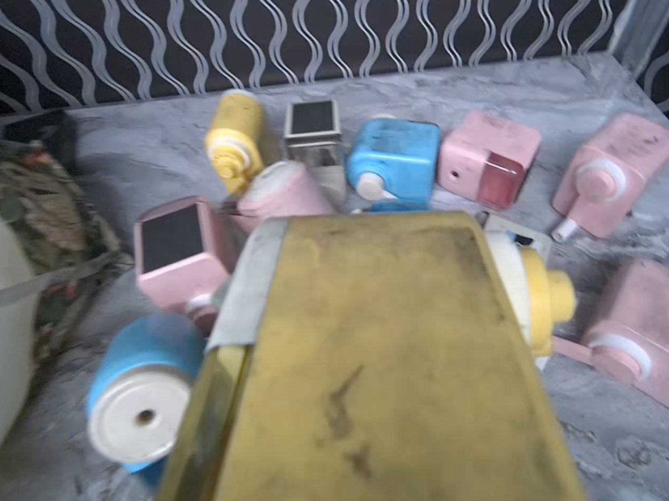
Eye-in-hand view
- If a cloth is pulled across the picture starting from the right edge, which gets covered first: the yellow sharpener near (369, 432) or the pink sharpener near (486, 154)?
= the pink sharpener
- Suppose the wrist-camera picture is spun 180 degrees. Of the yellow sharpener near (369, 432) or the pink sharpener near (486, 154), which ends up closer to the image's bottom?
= the pink sharpener
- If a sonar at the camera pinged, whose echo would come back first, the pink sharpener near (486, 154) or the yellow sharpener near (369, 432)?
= the yellow sharpener
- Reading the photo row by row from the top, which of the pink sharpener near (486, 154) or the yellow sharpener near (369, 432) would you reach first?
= the pink sharpener
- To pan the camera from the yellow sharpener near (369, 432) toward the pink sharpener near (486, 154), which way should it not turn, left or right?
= left
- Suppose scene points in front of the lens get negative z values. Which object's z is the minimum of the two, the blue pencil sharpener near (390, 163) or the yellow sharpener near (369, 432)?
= the blue pencil sharpener
